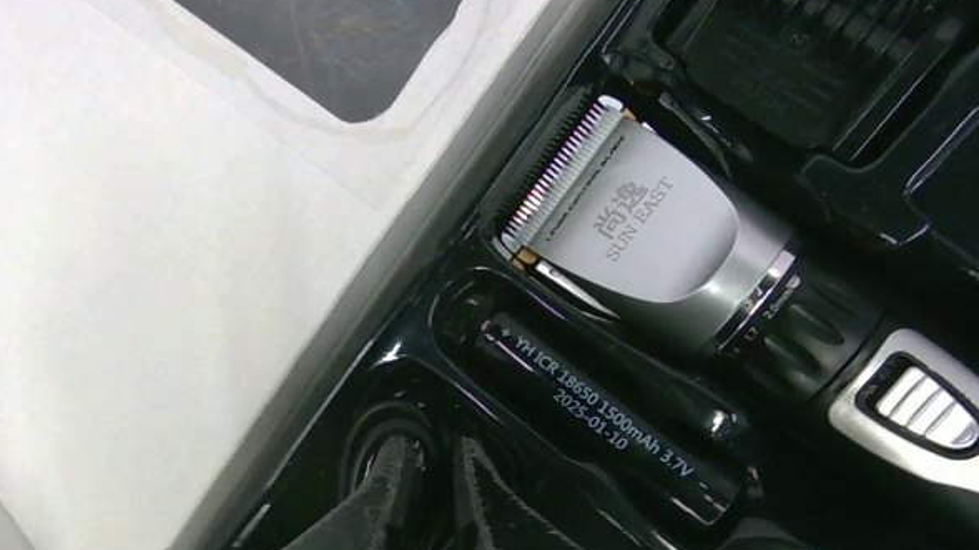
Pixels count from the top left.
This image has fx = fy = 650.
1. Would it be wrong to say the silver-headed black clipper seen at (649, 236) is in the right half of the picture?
no
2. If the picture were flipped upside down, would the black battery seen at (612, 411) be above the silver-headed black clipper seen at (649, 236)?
yes
